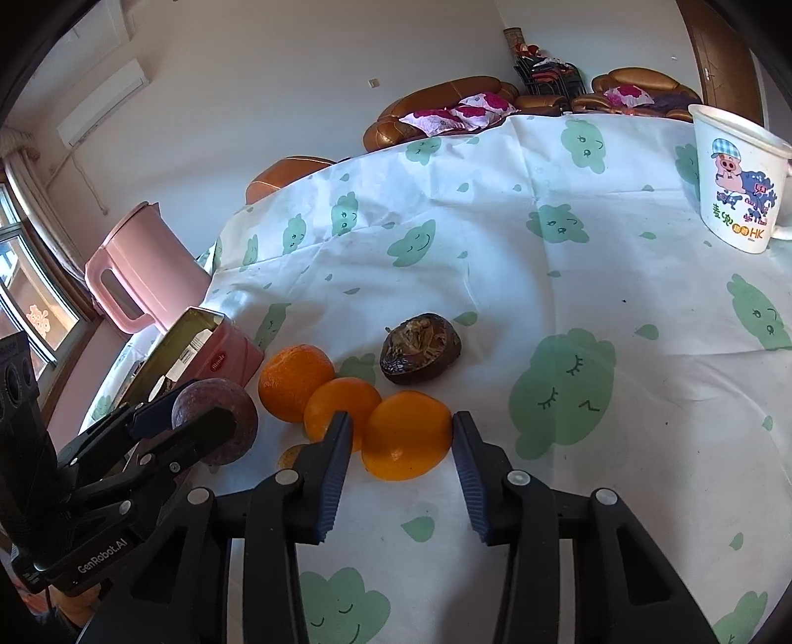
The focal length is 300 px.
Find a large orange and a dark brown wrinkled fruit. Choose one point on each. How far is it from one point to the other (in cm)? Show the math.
Large orange: at (298, 370), depth ≈ 15.1 cm
Dark brown wrinkled fruit: at (421, 347), depth ≈ 14.7 cm
Difference in the image plane ≈ 6.4 cm
Depth difference = 15.1 - 14.7 = 0.4 cm
Total distance = √(difference in the image plane² + depth difference²) = √(6.4² + 0.4²) = 6.4 cm
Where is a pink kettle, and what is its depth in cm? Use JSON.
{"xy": [155, 276], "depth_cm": 37.0}
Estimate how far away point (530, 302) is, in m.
0.155
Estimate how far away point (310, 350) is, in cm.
15.8
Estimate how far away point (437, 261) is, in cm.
22.6
